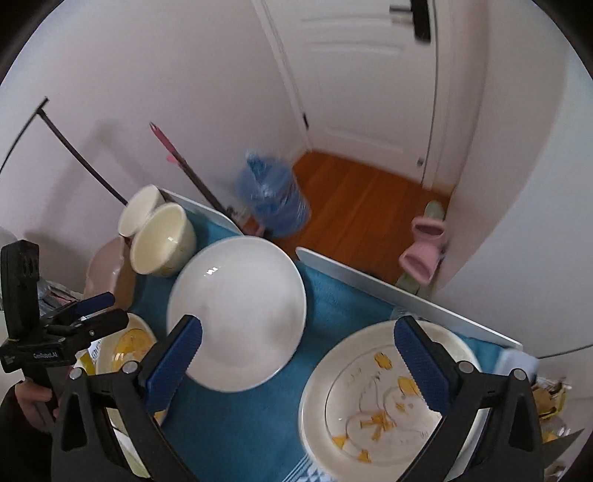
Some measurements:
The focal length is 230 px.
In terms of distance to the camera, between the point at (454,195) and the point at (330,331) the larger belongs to the point at (454,195).
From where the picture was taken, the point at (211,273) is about 251 mm away.
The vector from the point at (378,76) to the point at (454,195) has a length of 627 mm.
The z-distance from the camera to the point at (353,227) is 998 mm.
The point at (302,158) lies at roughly 1262 mm from the camera.
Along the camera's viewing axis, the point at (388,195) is 1017 mm out.
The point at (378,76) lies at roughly 694 mm from the camera.
